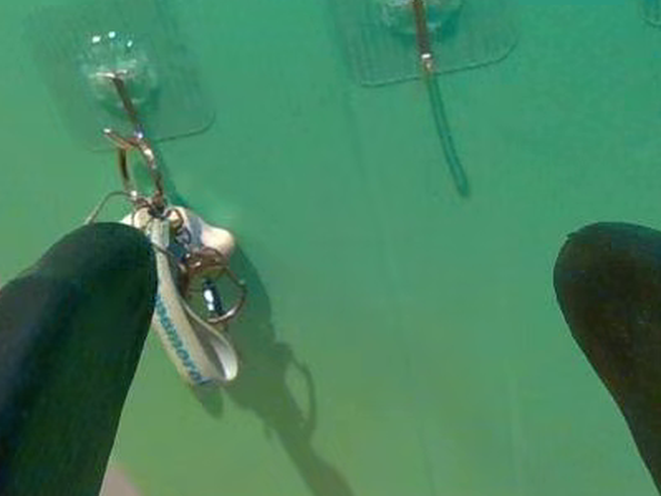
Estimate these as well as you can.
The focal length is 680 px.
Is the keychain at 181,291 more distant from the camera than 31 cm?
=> no
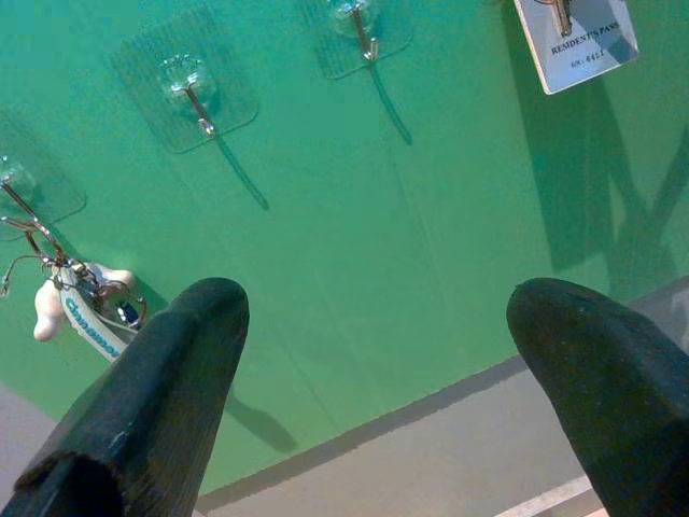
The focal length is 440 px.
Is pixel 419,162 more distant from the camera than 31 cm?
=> no
